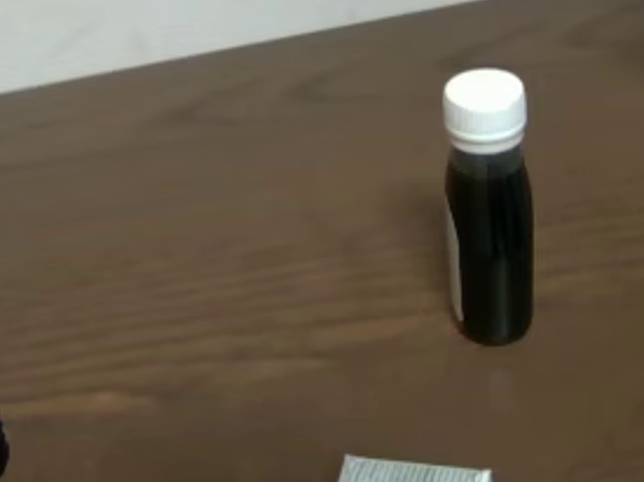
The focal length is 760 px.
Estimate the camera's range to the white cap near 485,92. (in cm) 27.7 centimeters.
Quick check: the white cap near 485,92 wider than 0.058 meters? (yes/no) No.
